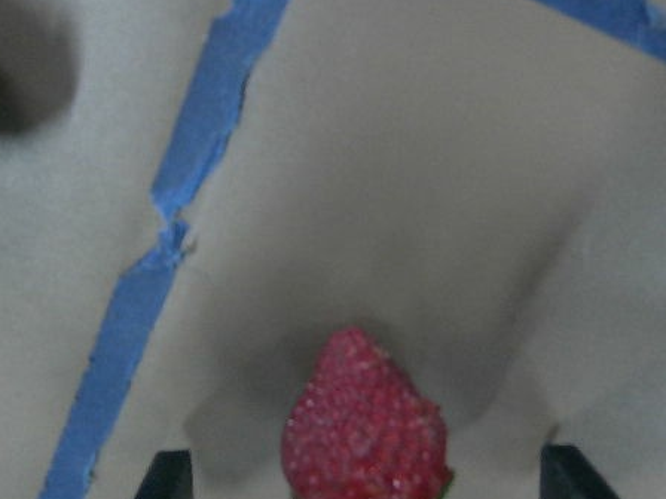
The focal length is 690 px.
From where the picture was taken, the spot at pixel (663, 43) is about 4.2 inches away.
Looking through the camera, the spot at pixel (216, 168) is about 4.6 inches away.
From the lens, the spot at pixel (112, 238) is about 4.9 inches away.
The distance between the camera and the spot at pixel (42, 348) comes out to 5.4 inches.
Measured in 3D, the distance from the spot at pixel (216, 168) to the spot at pixel (112, 238) is 1.0 inches.
The camera sees the spot at pixel (269, 475) at a depth of 6.0 inches.
The camera depth at the spot at pixel (608, 346) is 5.3 inches.
